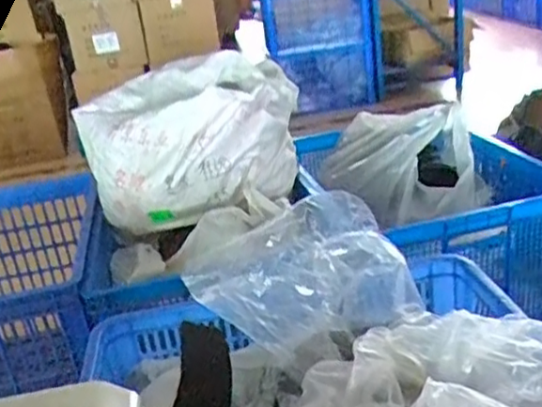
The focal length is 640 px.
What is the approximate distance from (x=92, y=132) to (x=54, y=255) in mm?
655

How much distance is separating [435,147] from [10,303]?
3.892 ft

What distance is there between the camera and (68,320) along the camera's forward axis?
51.75 inches

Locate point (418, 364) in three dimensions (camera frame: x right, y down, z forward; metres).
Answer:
(0.182, 0.198, 0.784)

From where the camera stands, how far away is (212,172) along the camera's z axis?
1458mm

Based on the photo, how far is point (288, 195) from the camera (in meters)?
1.599

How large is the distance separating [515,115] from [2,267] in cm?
161.9

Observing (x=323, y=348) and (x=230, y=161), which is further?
(x=230, y=161)

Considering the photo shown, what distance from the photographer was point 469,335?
2.454 ft

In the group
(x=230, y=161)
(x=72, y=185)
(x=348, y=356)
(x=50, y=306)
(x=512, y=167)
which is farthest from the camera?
(x=72, y=185)

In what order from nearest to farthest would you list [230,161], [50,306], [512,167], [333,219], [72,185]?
[333,219], [50,306], [230,161], [512,167], [72,185]

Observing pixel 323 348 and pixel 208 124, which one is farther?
pixel 208 124

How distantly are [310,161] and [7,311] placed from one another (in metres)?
0.985

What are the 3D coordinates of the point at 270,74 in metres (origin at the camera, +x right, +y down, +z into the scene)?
(-0.002, -0.306, 1.524)

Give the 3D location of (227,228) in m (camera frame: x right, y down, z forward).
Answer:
(-0.097, 0.057, 1.432)

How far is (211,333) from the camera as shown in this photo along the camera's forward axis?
3.194 feet

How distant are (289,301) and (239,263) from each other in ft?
0.308

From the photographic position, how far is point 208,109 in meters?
1.380

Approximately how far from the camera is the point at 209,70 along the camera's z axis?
1546mm

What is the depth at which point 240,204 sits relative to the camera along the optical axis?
1.491 m

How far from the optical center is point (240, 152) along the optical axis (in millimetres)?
1465

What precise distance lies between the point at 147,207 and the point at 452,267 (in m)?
0.748

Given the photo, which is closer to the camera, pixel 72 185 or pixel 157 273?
pixel 157 273
